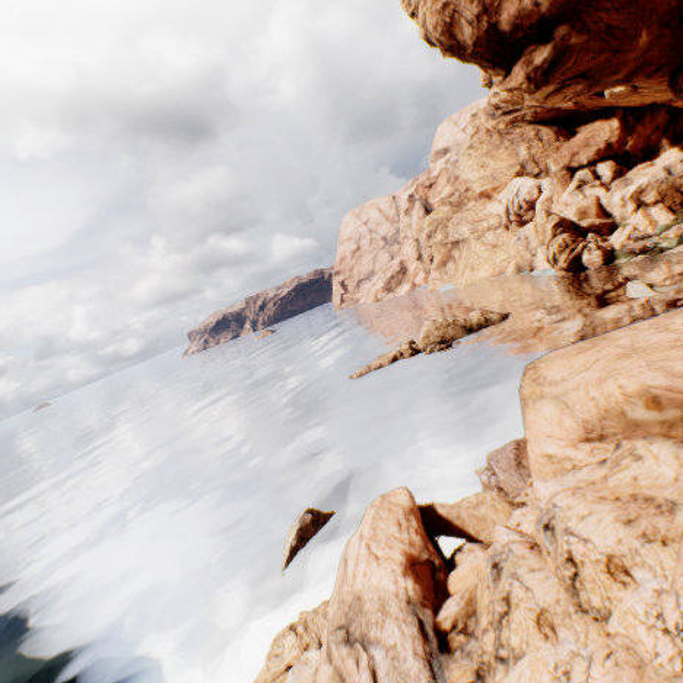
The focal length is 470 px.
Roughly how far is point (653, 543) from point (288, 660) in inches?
419

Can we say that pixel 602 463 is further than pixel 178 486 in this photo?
No

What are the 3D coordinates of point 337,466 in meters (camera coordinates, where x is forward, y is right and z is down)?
(29.36, -0.33, 7.47)

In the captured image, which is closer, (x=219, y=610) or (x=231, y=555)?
(x=219, y=610)

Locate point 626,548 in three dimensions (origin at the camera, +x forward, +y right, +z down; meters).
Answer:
(5.85, 3.27, 2.35)

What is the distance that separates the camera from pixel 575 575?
20.9 feet

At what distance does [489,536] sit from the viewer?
1019 centimetres

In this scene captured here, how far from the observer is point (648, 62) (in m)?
30.9

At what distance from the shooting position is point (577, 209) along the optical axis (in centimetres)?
5876

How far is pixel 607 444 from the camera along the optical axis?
298 inches

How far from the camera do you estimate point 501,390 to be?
3091 cm

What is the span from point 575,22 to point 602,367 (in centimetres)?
2882

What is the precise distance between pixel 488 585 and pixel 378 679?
253 cm

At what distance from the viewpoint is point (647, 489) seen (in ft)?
21.1

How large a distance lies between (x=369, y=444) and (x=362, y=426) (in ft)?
12.2

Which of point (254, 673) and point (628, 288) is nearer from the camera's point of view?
point (254, 673)

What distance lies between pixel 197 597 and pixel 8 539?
31859 mm

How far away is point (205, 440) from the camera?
1929 inches

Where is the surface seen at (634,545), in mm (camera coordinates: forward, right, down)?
(5801, 3332, 2297)

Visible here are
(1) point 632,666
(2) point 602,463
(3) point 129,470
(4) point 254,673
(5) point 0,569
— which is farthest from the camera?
(3) point 129,470

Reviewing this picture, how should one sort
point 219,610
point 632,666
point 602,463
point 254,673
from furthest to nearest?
point 219,610 > point 254,673 > point 602,463 > point 632,666

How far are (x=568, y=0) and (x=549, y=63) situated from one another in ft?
13.5

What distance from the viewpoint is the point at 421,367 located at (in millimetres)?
43676
